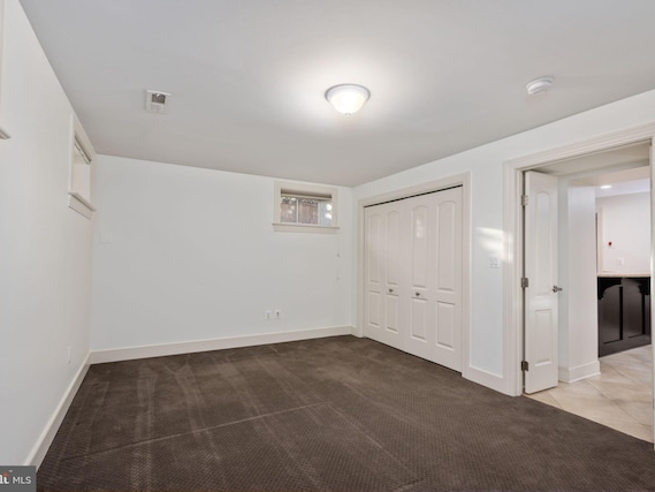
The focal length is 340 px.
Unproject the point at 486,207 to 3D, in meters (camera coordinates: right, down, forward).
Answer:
(1.59, -0.38, 3.45)

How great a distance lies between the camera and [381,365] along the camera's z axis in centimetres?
397

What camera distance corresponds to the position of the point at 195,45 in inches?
74.0

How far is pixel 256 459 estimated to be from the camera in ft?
6.90

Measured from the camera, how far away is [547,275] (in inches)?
135

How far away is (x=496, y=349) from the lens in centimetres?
331

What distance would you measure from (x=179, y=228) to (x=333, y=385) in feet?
8.90

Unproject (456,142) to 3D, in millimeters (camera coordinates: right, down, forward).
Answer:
(1276, -1028, 3414)

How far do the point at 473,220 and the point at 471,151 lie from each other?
28.7 inches

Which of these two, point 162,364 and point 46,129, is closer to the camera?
point 46,129

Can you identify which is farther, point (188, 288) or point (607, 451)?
point (188, 288)

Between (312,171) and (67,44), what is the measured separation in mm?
2991

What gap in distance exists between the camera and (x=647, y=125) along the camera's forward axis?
91.4 inches

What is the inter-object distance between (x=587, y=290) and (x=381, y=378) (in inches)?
98.4

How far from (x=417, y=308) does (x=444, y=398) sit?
4.68 feet

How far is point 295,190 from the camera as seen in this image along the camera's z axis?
16.9 ft

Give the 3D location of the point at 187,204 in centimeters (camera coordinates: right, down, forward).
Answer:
(-182, -54, 442)

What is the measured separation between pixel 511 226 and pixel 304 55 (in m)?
2.40

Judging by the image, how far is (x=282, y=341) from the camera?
16.3 ft

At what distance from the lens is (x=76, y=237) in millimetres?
3022

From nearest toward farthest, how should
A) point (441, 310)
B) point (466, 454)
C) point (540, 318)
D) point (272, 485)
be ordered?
point (272, 485) → point (466, 454) → point (540, 318) → point (441, 310)

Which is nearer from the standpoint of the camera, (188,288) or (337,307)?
(188,288)

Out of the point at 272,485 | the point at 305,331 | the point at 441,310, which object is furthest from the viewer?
the point at 305,331
